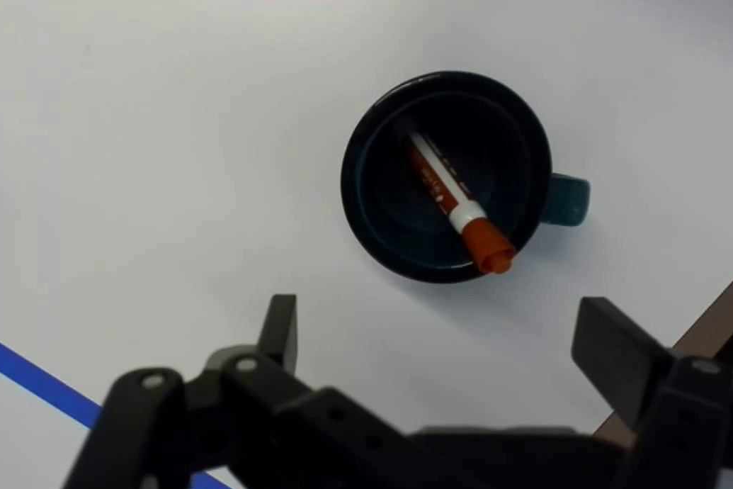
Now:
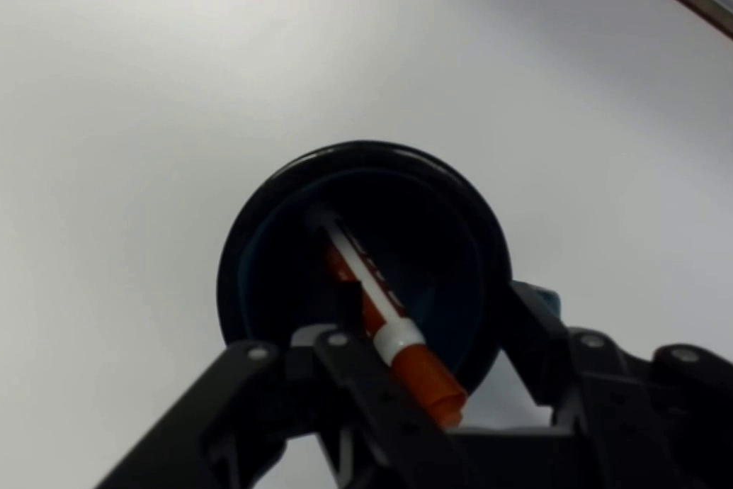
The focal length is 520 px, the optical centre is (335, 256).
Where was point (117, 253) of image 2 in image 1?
[245, 160]
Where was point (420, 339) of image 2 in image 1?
[483, 214]
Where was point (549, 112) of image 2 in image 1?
[595, 30]
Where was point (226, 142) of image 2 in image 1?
[325, 68]
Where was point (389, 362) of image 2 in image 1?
[460, 231]
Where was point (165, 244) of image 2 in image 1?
[280, 152]
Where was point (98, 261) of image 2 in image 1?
[231, 166]
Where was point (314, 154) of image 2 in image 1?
[408, 83]
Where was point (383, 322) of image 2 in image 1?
[456, 204]
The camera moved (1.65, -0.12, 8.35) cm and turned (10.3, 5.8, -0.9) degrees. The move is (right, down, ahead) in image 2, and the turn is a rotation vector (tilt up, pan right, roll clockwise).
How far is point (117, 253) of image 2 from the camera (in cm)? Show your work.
Match in image 1: (245, 160)
Lens distortion: small
With the camera's turn undone = (245, 160) rotated by (-10.3, -5.8, 0.9) degrees = (192, 252)
Parallax in x = 192 - 117 = 75 px
Pixels from centre = 192 - 335 = -143 px
Depth = (focal length × move right - pixels from centre × move ahead) / parallax = (520 × 1.65 - (-143) × 8.35) / 75 = (858 - (-1194.05)) / 75 = 2052.05 / 75 = 27.4 cm
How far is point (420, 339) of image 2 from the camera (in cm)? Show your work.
Match in image 1: (483, 214)
Lens distortion: small
With the camera's turn undone = (483, 214) rotated by (-10.3, -5.8, 0.9) degrees = (428, 310)
Parallax in y = 310 - 339 = -29 px
Pixels from centre = 310 - 256 = 54 px
Depth = (focal length × move down - pixels from centre × move ahead) / parallax = (520 × (-0.12) - 54 × 8.35) / (-29) = (-62.4 - 450.9) / (-29) = -513.3 / (-29) = 17.7 cm
